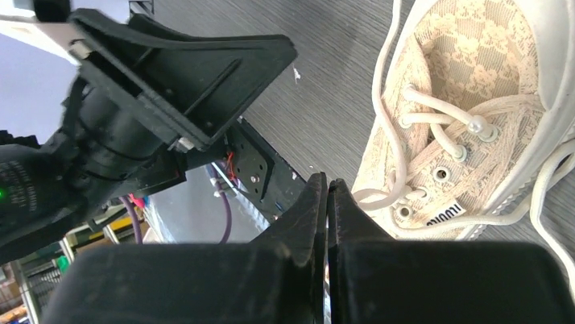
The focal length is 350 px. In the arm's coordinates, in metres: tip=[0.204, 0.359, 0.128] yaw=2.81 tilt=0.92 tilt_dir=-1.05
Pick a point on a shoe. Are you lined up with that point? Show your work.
Shoe: at (502, 66)
Where the gripper would land, going straight down: (405, 152)
Offset right in the picture ≈ 0.036 m
Offset up in the picture ≈ 0.046 m
Picture right, in the arm's axes = (cos(yaw), sin(yaw)) = (cos(2.81), sin(2.81)) = (-0.946, 0.326)
Picture up, in the arm's axes = (-sin(yaw), cos(yaw)) = (-0.326, -0.946)
Move = offset right × picture right + offset up × picture up = 0.036 × (-0.946, 0.326) + 0.046 × (-0.326, -0.946) = (-0.049, -0.032) m
Goal = tip + move = (0.204, 0.359) + (-0.049, -0.032) = (0.155, 0.327) m
Length of the move = √((-0.049)² + (-0.032)²) = 0.059 m
Lined up (within 0.02 m)? 0.059 ≥ 0.02, so no
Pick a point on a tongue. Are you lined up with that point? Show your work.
Tongue: at (411, 72)
Where the gripper would land, going straight down: (405, 152)
Offset right in the picture ≈ -0.004 m
Offset up in the picture ≈ 0.041 m
Picture right, in the arm's axes = (cos(yaw), sin(yaw)) = (cos(2.81), sin(2.81)) = (-0.946, 0.326)
Picture up, in the arm's axes = (-sin(yaw), cos(yaw)) = (-0.326, -0.946)
Move = offset right × picture right + offset up × picture up = -0.004 × (-0.946, 0.326) + 0.041 × (-0.326, -0.946) = (-0.010, -0.040) m
Goal = tip + move = (0.204, 0.359) + (-0.010, -0.040) = (0.194, 0.319) m
Length of the move = √((-0.010)² + (-0.040)²) = 0.041 m
Lined up (within 0.02 m)? 0.041 ≥ 0.02, so no
